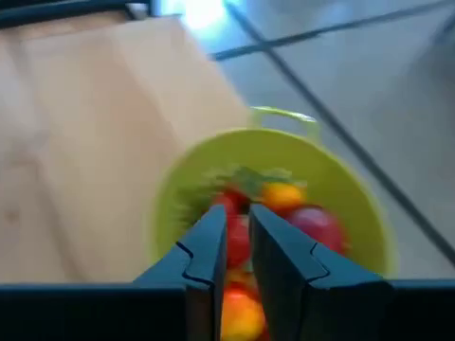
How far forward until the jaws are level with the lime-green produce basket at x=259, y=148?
approximately 12.7 cm
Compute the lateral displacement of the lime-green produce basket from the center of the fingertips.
right: 2.5 cm
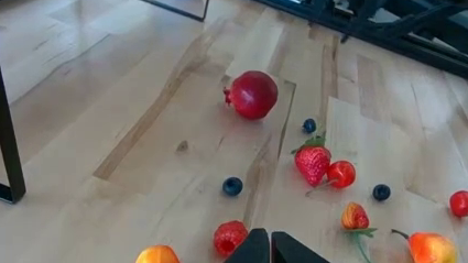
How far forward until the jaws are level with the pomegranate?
approximately 26.7 cm
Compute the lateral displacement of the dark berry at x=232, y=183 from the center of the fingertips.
left: 1.5 cm
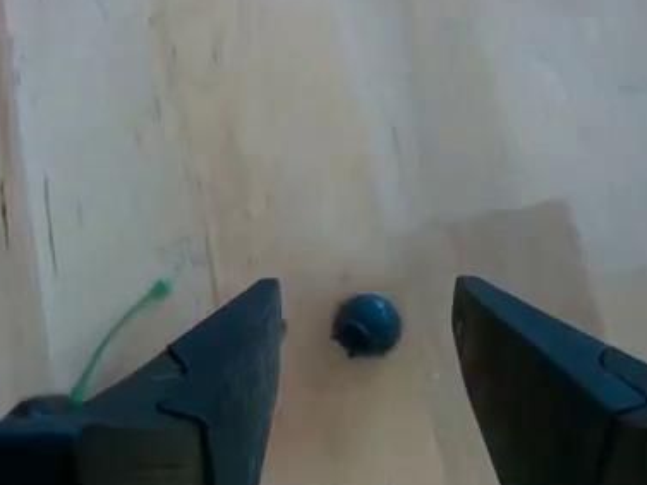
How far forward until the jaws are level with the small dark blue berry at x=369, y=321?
approximately 1.8 cm
